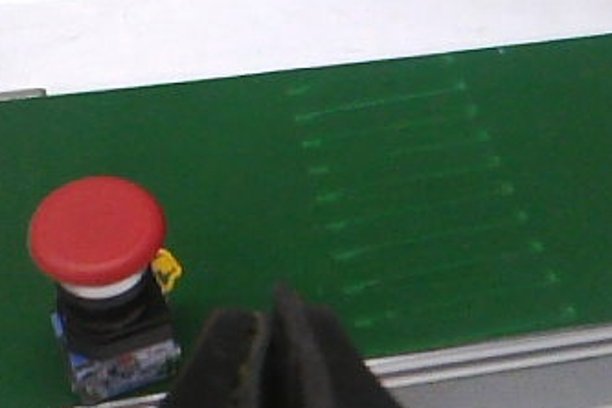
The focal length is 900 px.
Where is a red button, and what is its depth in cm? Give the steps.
Location: (96, 228)
Endpoints: (30, 231), (164, 231)
Size in pixels = 164 − 30 = 134 px
Real size ≈ 3.9 cm
Depth = focal length × real size / size in pixels = 900 × 3.9 / 134 = 26.2 cm
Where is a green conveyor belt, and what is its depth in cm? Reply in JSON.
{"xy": [456, 199], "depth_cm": 35.9}
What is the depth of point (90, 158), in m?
0.37
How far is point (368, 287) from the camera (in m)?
0.33
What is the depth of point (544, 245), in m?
0.34
